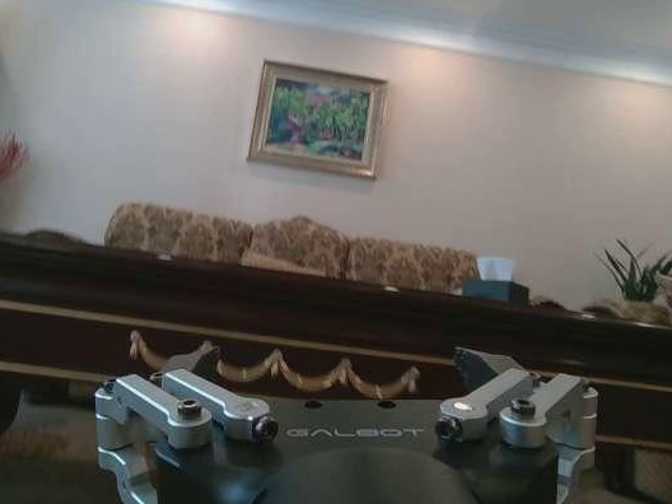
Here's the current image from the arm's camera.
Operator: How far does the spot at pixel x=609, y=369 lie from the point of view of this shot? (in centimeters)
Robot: 84.7 centimeters.
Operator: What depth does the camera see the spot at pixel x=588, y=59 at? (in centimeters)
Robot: Roughly 341.9 centimeters.
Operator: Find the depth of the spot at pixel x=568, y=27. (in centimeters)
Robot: I'd estimate 329.3 centimeters.
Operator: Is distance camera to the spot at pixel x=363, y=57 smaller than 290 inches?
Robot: yes
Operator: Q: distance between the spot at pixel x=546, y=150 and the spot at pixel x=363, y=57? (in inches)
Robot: I get 52.6 inches.
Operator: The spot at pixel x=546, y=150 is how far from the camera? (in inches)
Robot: The depth is 129.2 inches.
